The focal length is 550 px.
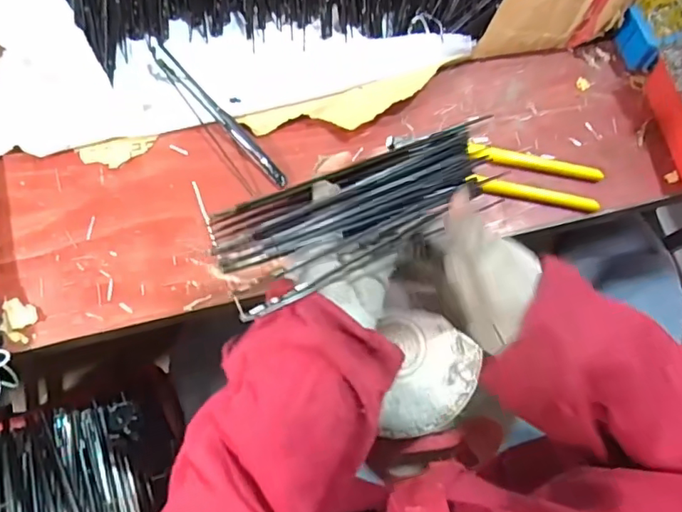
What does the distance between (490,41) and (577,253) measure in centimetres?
46.8

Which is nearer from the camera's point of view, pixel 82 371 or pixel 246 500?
pixel 246 500

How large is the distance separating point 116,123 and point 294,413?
360 millimetres

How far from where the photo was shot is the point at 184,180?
529mm

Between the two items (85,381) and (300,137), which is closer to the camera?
(300,137)

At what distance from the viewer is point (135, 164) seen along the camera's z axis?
538 mm

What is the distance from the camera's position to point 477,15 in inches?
20.03

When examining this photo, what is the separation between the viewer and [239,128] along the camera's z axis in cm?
53.1

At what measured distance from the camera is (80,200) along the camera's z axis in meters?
0.530

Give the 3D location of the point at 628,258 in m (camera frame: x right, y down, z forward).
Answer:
(0.341, 0.002, 0.654)

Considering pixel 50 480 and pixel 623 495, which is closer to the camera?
pixel 623 495

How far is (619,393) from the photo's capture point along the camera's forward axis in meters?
0.332

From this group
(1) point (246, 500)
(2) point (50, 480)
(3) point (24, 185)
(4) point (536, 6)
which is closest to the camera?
(1) point (246, 500)

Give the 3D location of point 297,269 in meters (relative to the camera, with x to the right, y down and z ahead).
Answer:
(-0.028, 0.008, 0.356)

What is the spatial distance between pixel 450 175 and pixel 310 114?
0.634ft

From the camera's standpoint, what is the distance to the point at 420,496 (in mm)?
295

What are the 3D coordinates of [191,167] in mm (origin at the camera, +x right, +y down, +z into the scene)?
(-144, -85, 530)

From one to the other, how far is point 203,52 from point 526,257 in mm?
392

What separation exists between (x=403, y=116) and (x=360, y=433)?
31.0 centimetres

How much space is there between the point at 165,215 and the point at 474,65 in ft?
1.100

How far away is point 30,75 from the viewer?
0.494 m

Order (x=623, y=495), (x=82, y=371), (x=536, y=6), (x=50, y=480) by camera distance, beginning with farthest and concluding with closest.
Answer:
(x=82, y=371), (x=50, y=480), (x=536, y=6), (x=623, y=495)

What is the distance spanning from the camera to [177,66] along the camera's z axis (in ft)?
1.764
